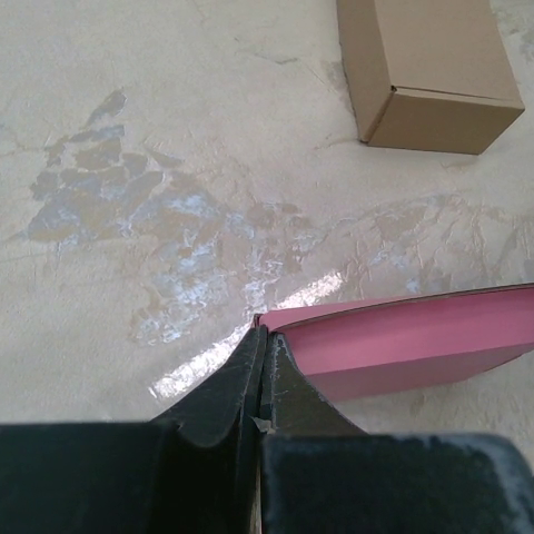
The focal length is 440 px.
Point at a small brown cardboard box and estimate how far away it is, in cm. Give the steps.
Pixel: (426, 66)
Endpoints: (347, 76), (513, 76)
Apparent size = 513 - 347 = 166 px
True size ≈ 11.1 cm
Distance from the camera = focal length * true size / apparent size = 440 * 11.1 / 166 = 29.4 cm
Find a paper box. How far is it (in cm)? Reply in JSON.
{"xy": [385, 345], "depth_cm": 16.4}
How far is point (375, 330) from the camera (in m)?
0.165
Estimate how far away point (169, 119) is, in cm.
28.4
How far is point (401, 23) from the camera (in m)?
0.284
